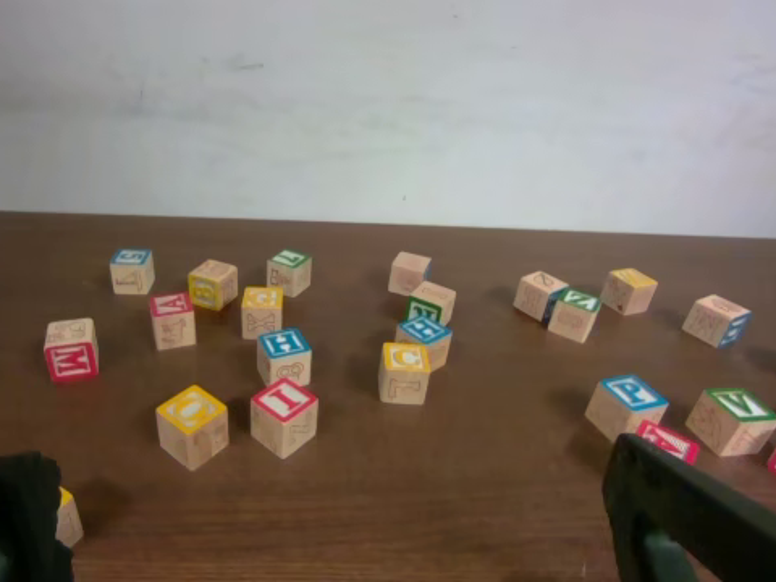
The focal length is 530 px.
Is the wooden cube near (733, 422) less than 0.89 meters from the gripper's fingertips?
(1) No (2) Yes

(2) Yes

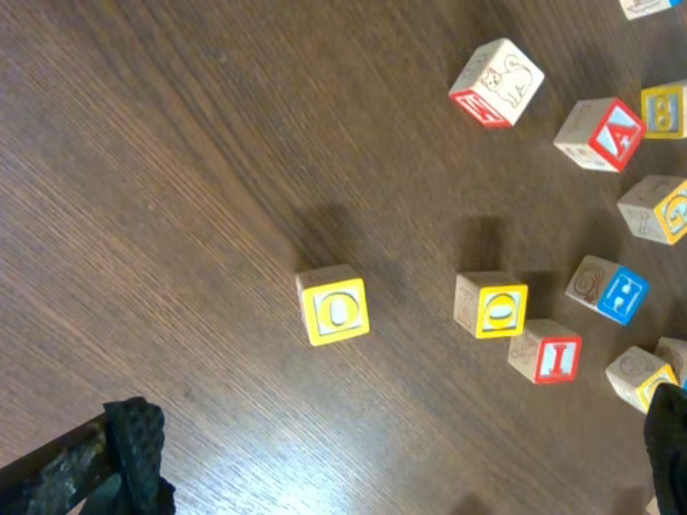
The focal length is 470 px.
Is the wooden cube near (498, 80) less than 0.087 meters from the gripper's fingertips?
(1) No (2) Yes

(1) No

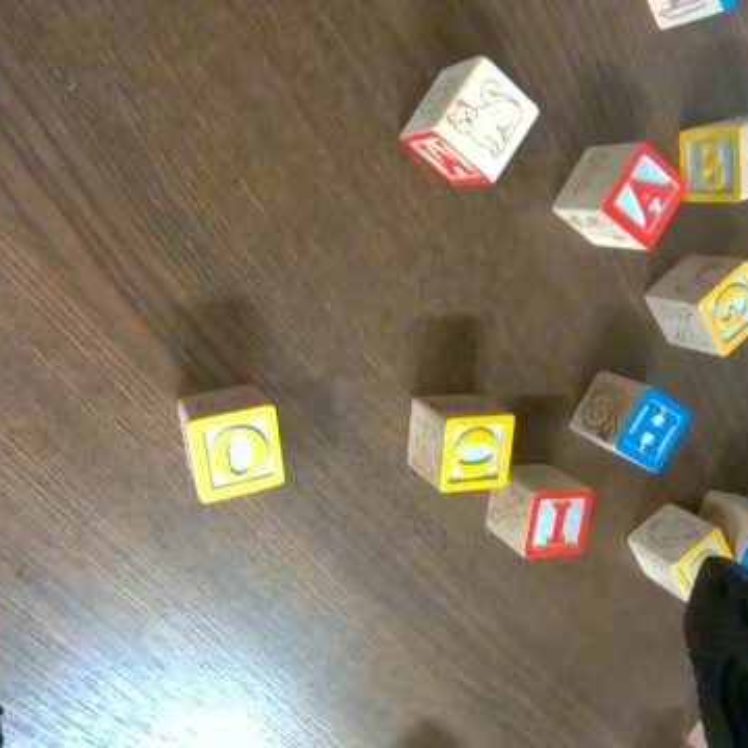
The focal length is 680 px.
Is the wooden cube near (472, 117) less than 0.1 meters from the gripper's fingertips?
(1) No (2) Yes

(1) No

